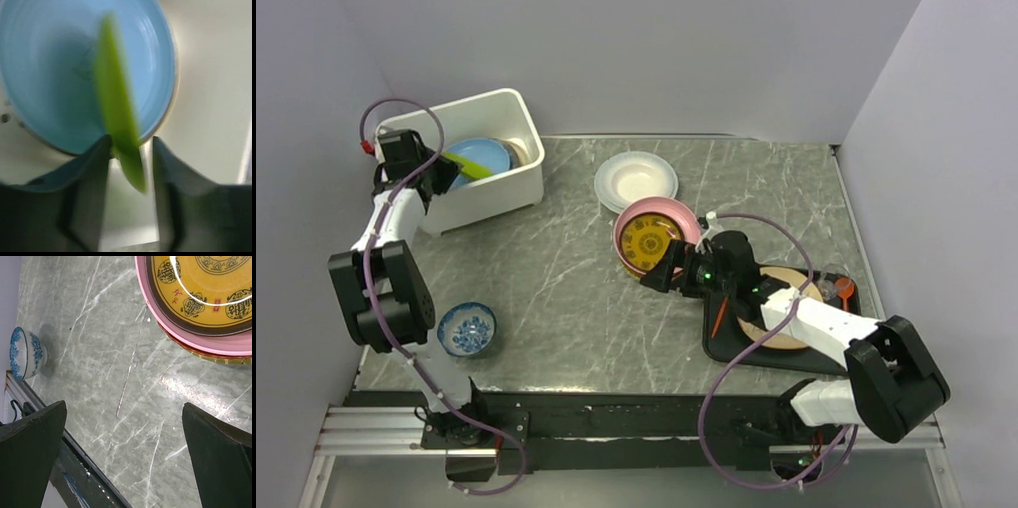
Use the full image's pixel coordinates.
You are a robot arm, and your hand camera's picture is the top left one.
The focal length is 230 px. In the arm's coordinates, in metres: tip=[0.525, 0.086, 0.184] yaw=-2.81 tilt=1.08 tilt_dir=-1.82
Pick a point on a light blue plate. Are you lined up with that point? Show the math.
Light blue plate: at (47, 59)
Spot straight below the gripper: (131, 140)
Gap right in the picture: about -0.009 m
Gap up in the picture: about 0.064 m
Picture right, in the arm's axes = (cos(yaw), sin(yaw)) = (cos(-2.81), sin(-2.81)) = (-0.946, -0.326)
Picture up, in the arm's axes = (-sin(yaw), cos(yaw)) = (0.326, -0.946)
Move = gap right * picture right + gap up * picture up = -0.009 * (-0.946, -0.326) + 0.064 * (0.326, -0.946) = (0.029, -0.058) m
Target = tip + move = (0.525, 0.086) + (0.029, -0.058) = (0.554, 0.028) m
Length of the move = sqrt(0.029^2 + (-0.058)^2) = 0.065 m
Lined up (within 0.02 m)? 0.065 >= 0.02, so no
